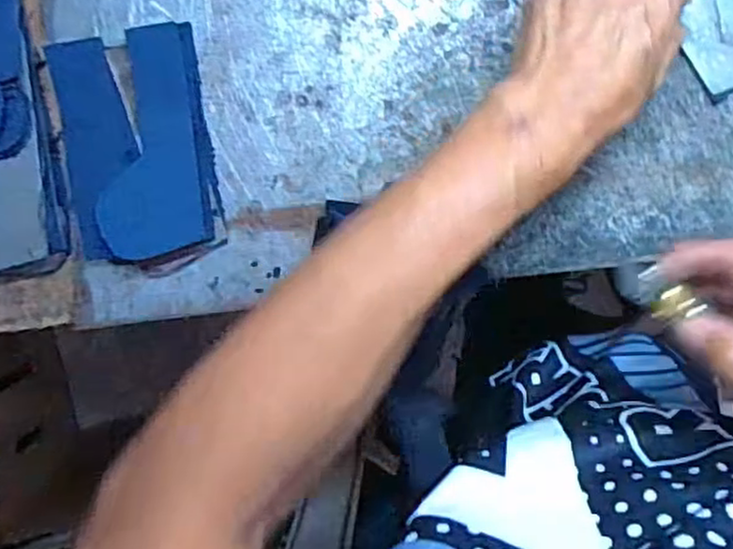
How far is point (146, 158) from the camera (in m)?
0.430
